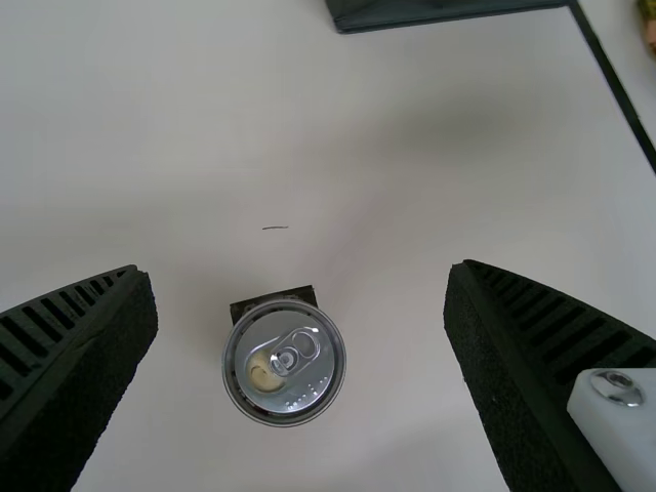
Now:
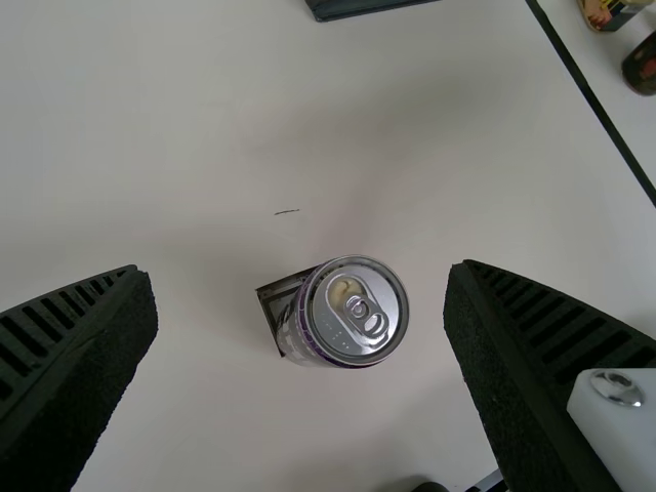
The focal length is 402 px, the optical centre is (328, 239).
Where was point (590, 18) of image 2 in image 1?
[652, 45]
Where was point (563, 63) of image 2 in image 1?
[611, 93]
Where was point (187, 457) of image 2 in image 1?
[133, 467]
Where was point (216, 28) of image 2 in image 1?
[234, 34]
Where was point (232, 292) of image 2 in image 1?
[206, 304]
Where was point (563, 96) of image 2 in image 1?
[606, 130]
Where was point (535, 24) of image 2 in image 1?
[584, 48]
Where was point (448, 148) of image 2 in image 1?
[462, 176]
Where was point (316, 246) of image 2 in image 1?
[300, 267]
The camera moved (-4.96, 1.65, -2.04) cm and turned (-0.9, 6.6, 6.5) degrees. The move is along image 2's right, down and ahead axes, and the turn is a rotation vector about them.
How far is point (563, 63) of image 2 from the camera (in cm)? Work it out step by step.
Match in image 1: (611, 93)
Lens distortion: small
Corrected for the turn = (611, 93) rotated by (0.9, -6.6, -6.5) degrees = (531, 69)
Parallax in x = 531 - 563 = -32 px
Pixels from centre = 531 - 328 = 203 px
Depth = (focal length * move right - pixels from centre * move ahead) / parallax = (402 * (-4.96) - 203 * (-2.04)) / (-32) = (-1993.92 - (-414.12)) / (-32) = -1579.8 / (-32) = 49.4 cm
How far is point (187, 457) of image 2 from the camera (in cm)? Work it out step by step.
Match in image 1: (133, 467)
Lens distortion: small
Corrected for the turn = (133, 467) rotated by (0.9, -6.6, -6.5) degrees = (104, 497)
Parallax in x = 104 - 187 = -83 px
Pixels from centre = 104 - 328 = -224 px
Depth = (focal length * move right - pixels from centre * move ahead) / parallax = (402 * (-4.96) - (-224) * (-2.04)) / (-83) = (-1993.92 - 456.96) / (-83) = -2450.88 / (-83) = 29.5 cm
